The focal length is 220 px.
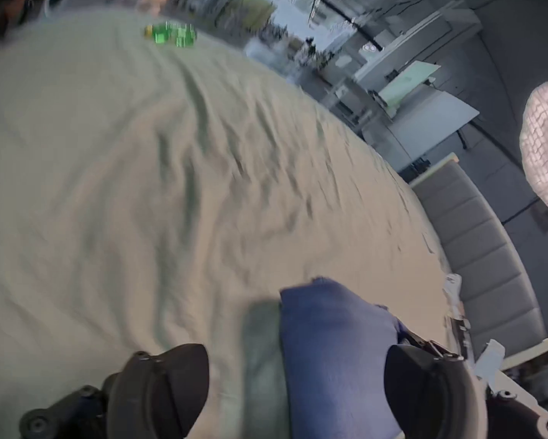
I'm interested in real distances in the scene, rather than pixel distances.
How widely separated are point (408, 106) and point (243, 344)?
4352mm

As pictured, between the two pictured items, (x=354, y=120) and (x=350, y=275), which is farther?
(x=354, y=120)

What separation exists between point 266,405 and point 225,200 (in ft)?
0.633

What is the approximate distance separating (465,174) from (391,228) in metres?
0.918

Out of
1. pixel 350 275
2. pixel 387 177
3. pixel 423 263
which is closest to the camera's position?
pixel 350 275

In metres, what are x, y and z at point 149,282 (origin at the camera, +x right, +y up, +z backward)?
(-0.090, -0.042, -0.137)

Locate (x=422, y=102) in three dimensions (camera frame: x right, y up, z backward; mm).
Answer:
(2409, 2084, -2800)

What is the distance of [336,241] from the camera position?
30.8 cm

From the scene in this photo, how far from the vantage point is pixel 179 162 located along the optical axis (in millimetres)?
217

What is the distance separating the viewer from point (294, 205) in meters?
0.295

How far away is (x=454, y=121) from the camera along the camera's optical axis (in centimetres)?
204.2

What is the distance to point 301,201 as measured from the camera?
12.18 inches

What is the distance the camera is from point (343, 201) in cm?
40.4

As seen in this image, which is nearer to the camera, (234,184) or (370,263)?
(234,184)

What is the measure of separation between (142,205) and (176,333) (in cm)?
10.7

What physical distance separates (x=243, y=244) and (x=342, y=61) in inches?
292.51

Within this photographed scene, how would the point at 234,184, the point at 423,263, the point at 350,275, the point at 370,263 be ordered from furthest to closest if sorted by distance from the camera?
the point at 423,263 → the point at 370,263 → the point at 350,275 → the point at 234,184

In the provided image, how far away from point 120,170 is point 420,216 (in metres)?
1.127

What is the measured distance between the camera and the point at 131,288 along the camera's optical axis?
0.127 metres

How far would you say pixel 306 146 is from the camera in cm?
44.7

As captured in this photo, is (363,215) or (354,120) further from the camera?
(354,120)

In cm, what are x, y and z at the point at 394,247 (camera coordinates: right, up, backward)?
(28.1, -6.1, -45.5)

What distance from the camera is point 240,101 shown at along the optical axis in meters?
0.396
